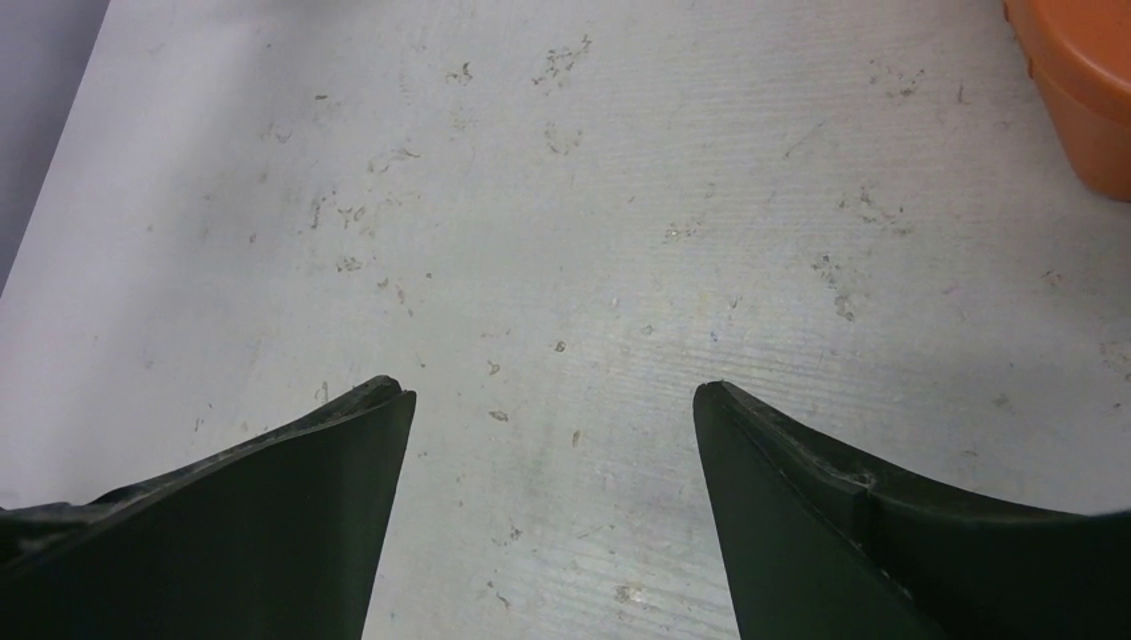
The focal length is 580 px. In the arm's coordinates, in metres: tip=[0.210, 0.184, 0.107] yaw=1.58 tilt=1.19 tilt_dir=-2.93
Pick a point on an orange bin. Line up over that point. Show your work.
Orange bin: pixel (1074, 32)
Spot straight below the gripper: (669, 424)
Gap right in the image: about 0.120 m
Gap up in the image: about 0.066 m
Image right, in the arm's axes = (cos(yaw), sin(yaw)) = (cos(1.58), sin(1.58)) = (-0.009, 1.000)
Image up, in the arm's axes = (-sin(yaw), cos(yaw)) = (-1.000, -0.009)
Move = gap right * image right + gap up * image up = 0.120 * (-0.009, 1.000) + 0.066 * (-1.000, -0.009) = (-0.067, 0.119) m
Goal = tip + move = (0.210, 0.184) + (-0.067, 0.119) = (0.143, 0.303) m
Length of the move = sqrt((-0.067)^2 + 0.119^2) = 0.137 m
Already lined up (within 0.02 m)? 0.137 >= 0.02, so no
